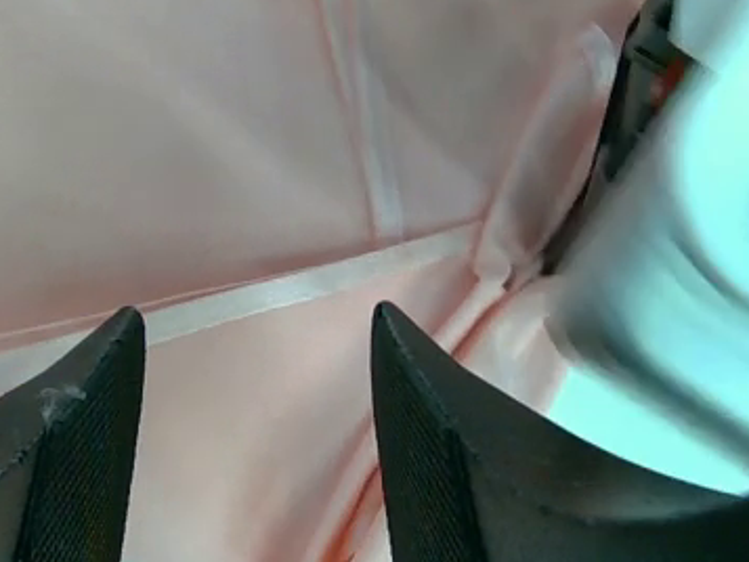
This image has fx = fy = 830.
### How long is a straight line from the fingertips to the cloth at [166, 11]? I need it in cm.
About 11.1 cm.

